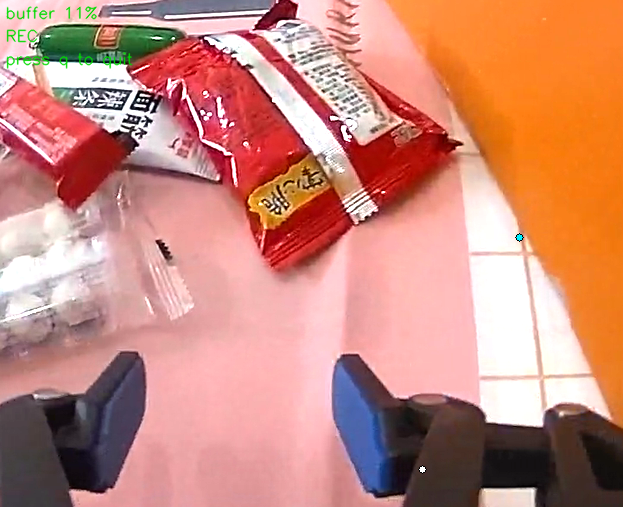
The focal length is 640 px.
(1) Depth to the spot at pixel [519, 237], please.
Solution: 0.232m
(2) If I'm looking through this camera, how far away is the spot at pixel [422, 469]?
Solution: 0.078m
